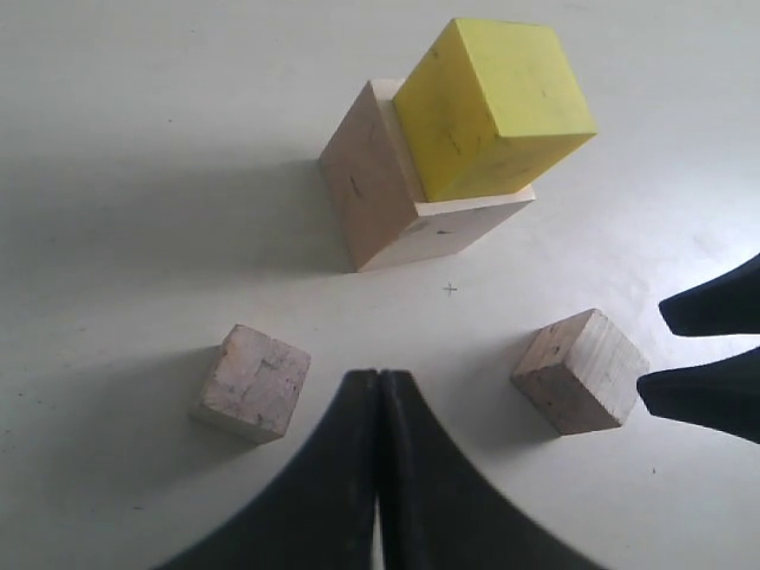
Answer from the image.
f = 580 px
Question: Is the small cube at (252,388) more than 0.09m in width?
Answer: Nope

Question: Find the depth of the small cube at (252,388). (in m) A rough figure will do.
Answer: 0.26m

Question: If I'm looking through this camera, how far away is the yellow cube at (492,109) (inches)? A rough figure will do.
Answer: 9in

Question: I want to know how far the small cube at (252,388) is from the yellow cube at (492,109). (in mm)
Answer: 157mm

